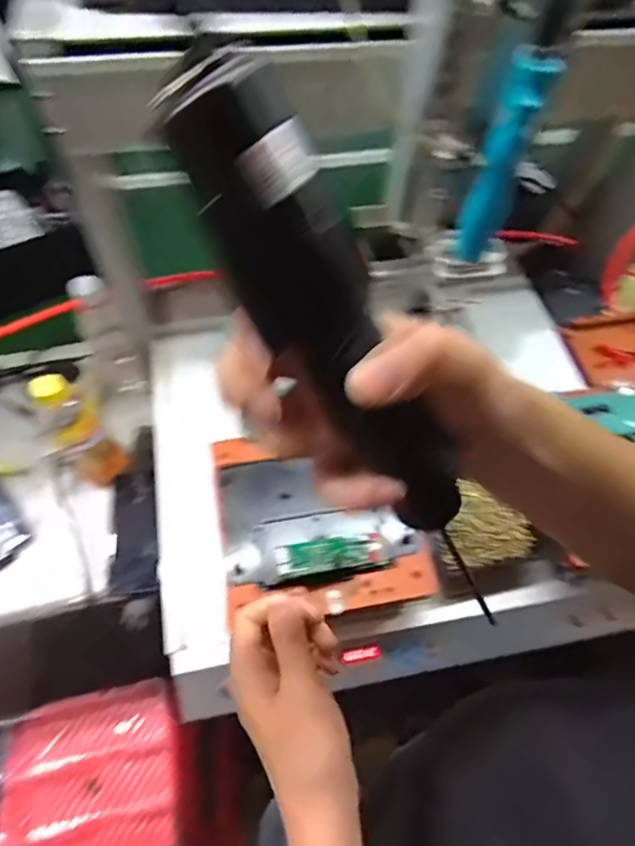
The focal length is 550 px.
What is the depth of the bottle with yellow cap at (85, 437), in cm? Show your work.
Edge pixels: (36, 376), (112, 484)
Actual size across the line of sight ≈ 17.3 cm
Size in the image = √((112 − 36)² + (484 − 376)²) = 132 px
Depth = focal length × actual size / size in the image = 550 × 17.3 / 132 = 72.1 cm
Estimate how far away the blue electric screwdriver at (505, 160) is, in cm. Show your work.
Edge pixels: (544, 50), (461, 260)
Actual size across the line of sight ≈ 18.3 cm
Size in the image = √((544 − 461)² + (260 − 50)²) = 226 px
Depth = focal length × actual size / size in the image = 550 × 18.3 / 226 = 44.5 cm
